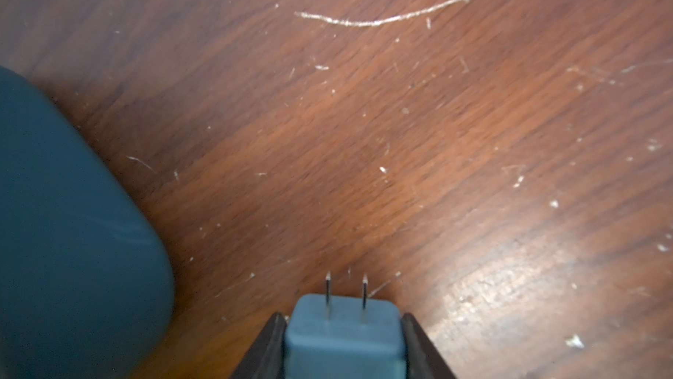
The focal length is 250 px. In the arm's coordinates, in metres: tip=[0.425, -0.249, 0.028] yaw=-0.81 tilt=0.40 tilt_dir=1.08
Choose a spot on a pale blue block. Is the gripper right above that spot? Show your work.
Pale blue block: at (351, 346)
Going straight down, the gripper lands at: (339, 317)
Gap right in the image ≈ 0.006 m
Gap up in the image ≈ 0.008 m (measured in the arm's xy plane; from this camera angle, the point appears below the landing spot)
Image right, in the arm's axes = (cos(yaw), sin(yaw)) = (cos(-0.81), sin(-0.81)) = (0.689, -0.724)
Image up, in the arm's axes = (-sin(yaw), cos(yaw)) = (0.724, 0.689)
Move = gap right × image right + gap up × image up = 0.006 × (0.689, -0.724) + 0.008 × (0.724, 0.689) = (0.010, 0.001) m
Goal = tip + move = (0.425, -0.249) + (0.010, 0.001) = (0.435, -0.248) m
Length of the move = √(0.010² + 0.001²) = 0.010 m
Lined up (within 0.02 m)? 0.010 < 0.02, so yes
